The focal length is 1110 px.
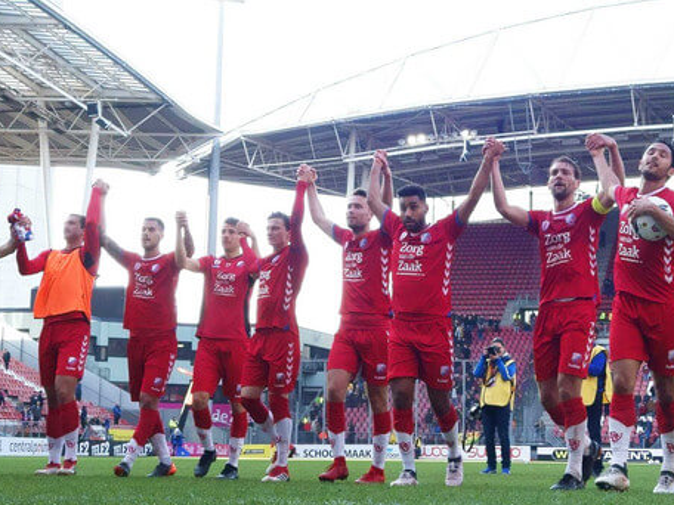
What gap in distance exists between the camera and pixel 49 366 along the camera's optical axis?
9.97 meters

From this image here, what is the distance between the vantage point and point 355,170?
35.2 metres

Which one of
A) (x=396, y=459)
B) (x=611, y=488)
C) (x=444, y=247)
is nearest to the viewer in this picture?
(x=611, y=488)

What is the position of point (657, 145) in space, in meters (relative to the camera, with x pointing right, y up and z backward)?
(2.12, 0.71, -7.44)

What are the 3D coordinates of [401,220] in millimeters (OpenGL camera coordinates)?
(491, 242, -8560)

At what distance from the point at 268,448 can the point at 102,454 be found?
4.34 meters

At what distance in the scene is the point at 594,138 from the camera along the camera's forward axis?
744cm

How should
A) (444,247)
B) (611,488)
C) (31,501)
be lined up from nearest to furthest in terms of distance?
(31,501)
(611,488)
(444,247)

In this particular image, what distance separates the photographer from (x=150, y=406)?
31.6 feet

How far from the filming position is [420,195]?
28.1ft

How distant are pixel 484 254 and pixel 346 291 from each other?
33349 millimetres

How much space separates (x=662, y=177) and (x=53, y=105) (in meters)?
26.2

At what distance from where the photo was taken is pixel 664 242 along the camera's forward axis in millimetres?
7318

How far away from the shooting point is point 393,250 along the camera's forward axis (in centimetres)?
859

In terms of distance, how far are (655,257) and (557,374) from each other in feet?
3.68

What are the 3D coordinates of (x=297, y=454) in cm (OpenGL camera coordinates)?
(-97, -496, -2721)

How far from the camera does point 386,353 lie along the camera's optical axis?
334 inches

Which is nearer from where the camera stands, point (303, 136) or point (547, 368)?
point (547, 368)

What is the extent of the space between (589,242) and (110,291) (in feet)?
120

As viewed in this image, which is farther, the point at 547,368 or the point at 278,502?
the point at 547,368

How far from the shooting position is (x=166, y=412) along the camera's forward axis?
38.8m

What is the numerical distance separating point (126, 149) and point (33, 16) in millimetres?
9661

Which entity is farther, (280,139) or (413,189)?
(280,139)
